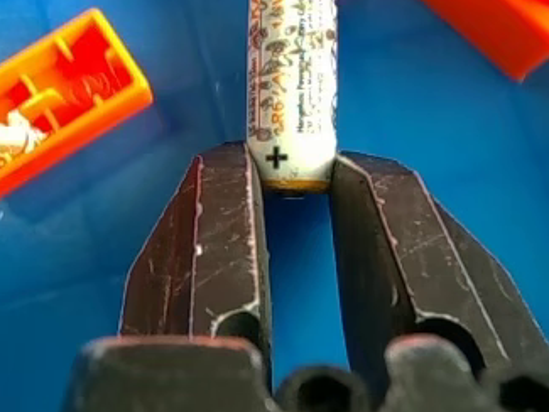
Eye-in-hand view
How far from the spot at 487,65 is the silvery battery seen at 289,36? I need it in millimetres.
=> 39
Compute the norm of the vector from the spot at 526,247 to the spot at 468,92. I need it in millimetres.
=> 29
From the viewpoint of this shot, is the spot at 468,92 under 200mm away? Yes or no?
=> yes
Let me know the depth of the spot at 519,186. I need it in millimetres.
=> 117
